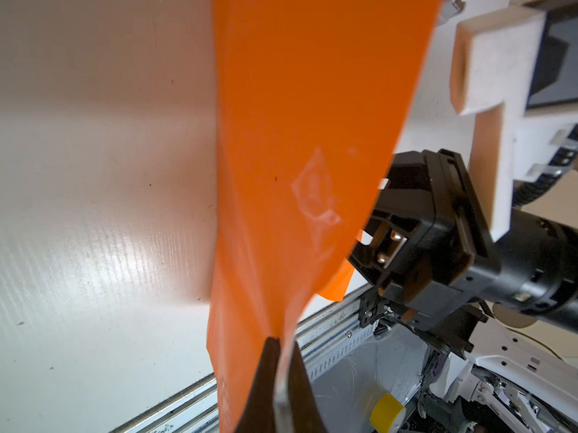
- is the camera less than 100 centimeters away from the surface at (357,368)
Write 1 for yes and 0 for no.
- 1
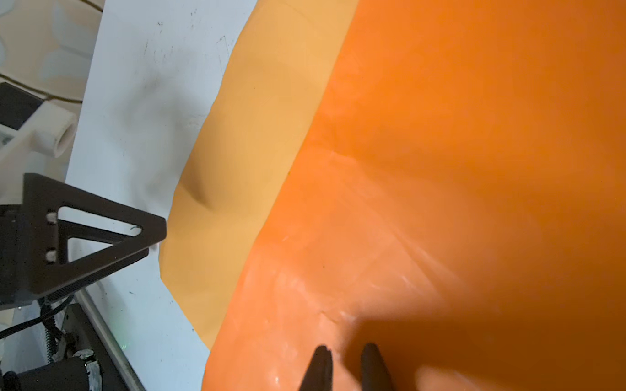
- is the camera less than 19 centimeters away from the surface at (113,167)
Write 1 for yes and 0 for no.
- 0
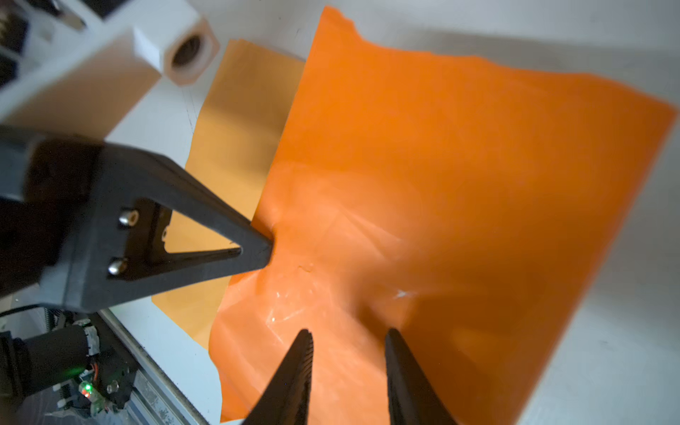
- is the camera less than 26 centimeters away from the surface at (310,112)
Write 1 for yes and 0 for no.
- 1
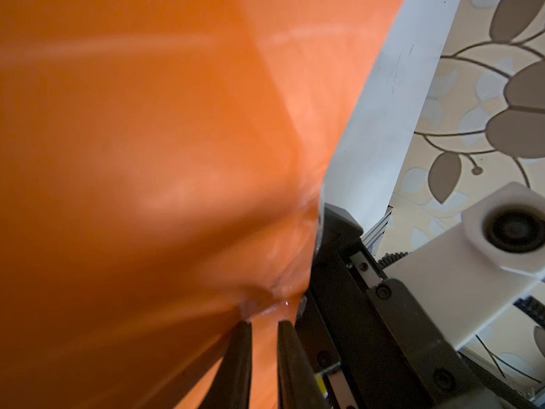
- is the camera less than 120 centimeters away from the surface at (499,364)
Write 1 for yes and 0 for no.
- 1
